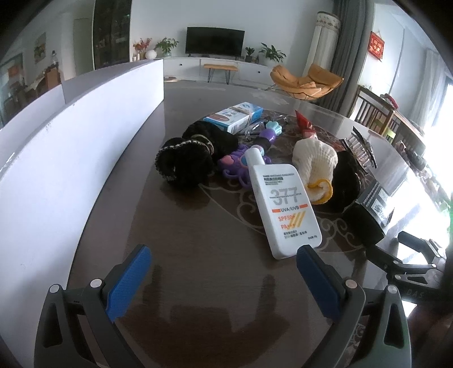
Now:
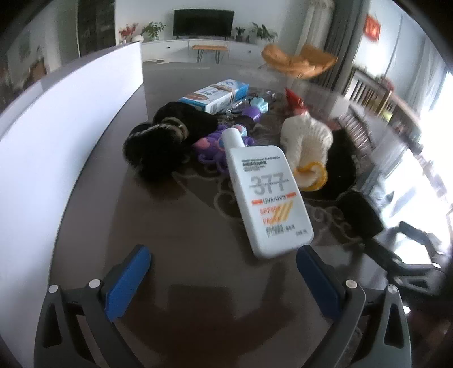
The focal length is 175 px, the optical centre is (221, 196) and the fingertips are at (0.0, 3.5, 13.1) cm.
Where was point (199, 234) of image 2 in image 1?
[224, 237]
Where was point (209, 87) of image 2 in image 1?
[229, 109]
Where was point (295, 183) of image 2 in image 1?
[307, 196]
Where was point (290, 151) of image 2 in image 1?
[301, 169]
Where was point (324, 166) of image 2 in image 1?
[330, 183]
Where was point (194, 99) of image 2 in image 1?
[217, 120]
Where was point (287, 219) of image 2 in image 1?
[301, 226]
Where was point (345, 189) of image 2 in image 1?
[350, 203]
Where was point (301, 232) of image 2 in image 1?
[312, 237]
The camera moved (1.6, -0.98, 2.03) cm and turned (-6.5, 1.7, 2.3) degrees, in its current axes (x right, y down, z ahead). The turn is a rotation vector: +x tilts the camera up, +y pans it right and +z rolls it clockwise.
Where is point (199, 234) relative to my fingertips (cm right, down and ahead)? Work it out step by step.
Match in image 1: (224, 237)
Lens distortion: small
Corrected for the turn = (224, 237) rotated by (6.5, -1.7, -2.3) degrees = (220, 216)
Disparity in x = 220 − 199 = 21 px
Pixels from centre = 220 − 221 = -1 px
Depth = (focal length × move right − pixels from centre × move ahead) / disparity = (175 × 1.6 − (-1) × 2.03) / 21 = (280 − (-2.03)) / 21 = 282.03 / 21 = 13.4 cm
Right of the camera = (x − centre x) × depth / focal length = (199 − 221) × 13.4 / 175 = -1.7 cm
Down from the camera = (y − centre y) × depth / focal length = (234 − 196) × 13.4 / 175 = 2.9 cm
Offset = (right, down, depth) − fingertips = (-1.7, 2.9, 13.4) − (0.0, 3.5, 13.1) = (-1.7, -0.6, 0.3) cm
Is that point where the fingertips would close? yes
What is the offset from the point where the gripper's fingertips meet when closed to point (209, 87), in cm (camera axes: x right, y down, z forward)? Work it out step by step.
Match in image 1: (229, 109)
Lens distortion: too large to triangulate
Depth ≈ 22.7 cm
Right of the camera ≈ -1.8 cm
Down from the camera ≈ -16.4 cm
Offset = (right, down, depth) − fingertips = (-1.8, -16.4, 22.7) − (0.0, 3.5, 13.1) = (-1.8, -19.9, 9.6) cm
Is that point where the fingertips would close? no
